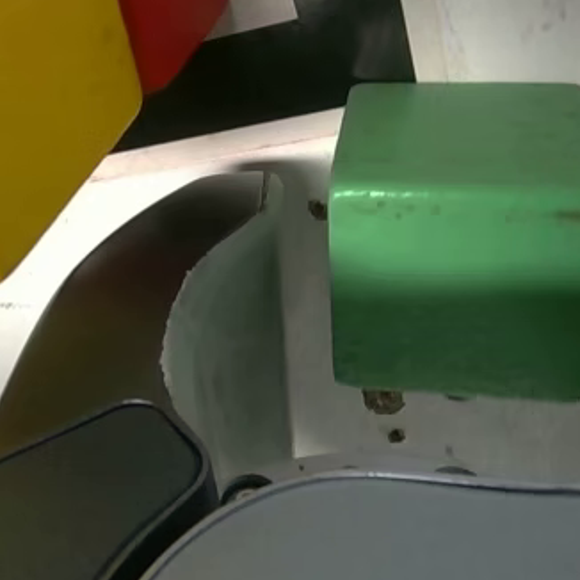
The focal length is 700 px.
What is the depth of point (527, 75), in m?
0.123
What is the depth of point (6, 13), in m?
0.063
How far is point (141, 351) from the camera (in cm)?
8.1
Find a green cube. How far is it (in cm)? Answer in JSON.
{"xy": [477, 194], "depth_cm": 9.5}
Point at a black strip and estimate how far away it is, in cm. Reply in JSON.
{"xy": [296, 66], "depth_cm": 13.0}
